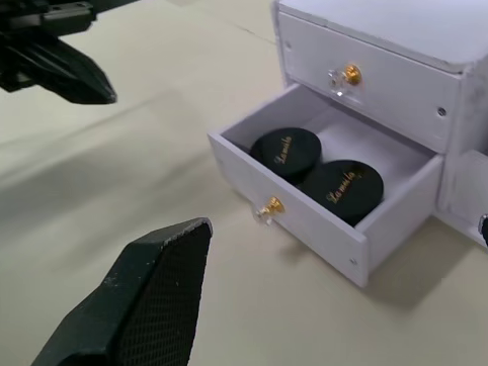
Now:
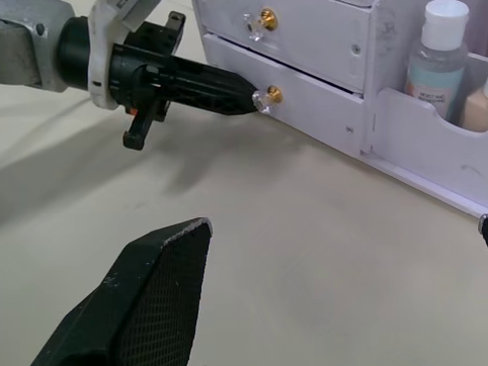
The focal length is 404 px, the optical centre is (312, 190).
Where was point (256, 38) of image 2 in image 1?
[339, 93]
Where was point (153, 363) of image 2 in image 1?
on the gripper
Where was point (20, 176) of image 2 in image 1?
[112, 207]
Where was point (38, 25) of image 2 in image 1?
moved
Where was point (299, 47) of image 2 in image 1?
[381, 103]
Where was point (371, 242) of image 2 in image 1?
[443, 308]
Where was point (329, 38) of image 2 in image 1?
[414, 99]
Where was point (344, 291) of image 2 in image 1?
[413, 361]
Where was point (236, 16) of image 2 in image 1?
[320, 69]
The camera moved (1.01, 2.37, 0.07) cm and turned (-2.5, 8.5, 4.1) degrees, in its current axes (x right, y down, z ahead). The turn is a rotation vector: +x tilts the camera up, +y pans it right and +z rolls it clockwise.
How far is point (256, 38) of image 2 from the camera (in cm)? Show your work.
Same point in image 1: (339, 93)
Lens distortion: small
Without the rotation = (339, 93) rotated by (2.5, -8.5, -4.1) degrees = (271, 74)
Parallax in y = 74 - 38 = 36 px
Pixels from centre = 74 - 190 = -116 px
Depth = (focal length * move down - pixels from centre * move ahead) / parallax = (404 * 2.37 - (-116) * 0.07) / 36 = (957.48 - (-8.12)) / 36 = 965.6 / 36 = 26.8 cm
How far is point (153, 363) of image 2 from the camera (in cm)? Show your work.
Same point in image 1: it moves with the camera, so can't triangulate
Depth by eye ~ 6.6 cm
